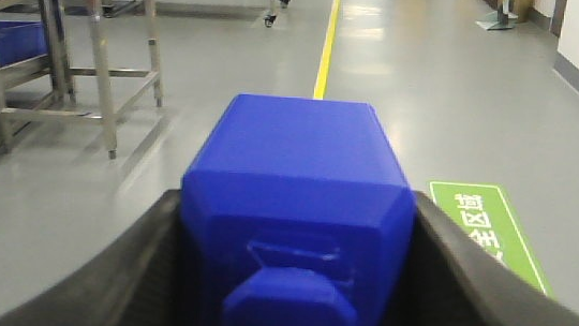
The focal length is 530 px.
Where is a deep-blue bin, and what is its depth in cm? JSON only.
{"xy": [295, 183], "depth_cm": 10.3}
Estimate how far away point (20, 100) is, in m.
2.777
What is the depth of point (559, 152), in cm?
234.2
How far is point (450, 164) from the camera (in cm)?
223.7
